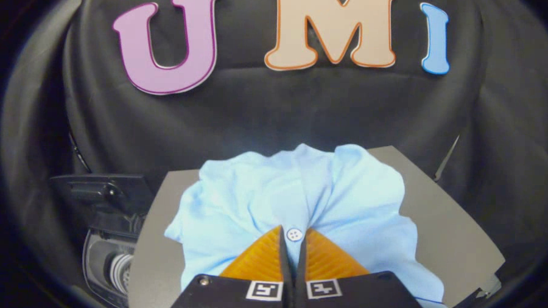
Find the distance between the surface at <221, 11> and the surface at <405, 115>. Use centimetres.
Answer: 58.0 cm
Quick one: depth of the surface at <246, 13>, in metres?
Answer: 0.302 m
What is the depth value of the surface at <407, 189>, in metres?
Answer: 0.202 m
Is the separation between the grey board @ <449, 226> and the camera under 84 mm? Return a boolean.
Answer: false
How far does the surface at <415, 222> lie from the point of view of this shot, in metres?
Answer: 0.156 m
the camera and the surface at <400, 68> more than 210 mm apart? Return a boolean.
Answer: true
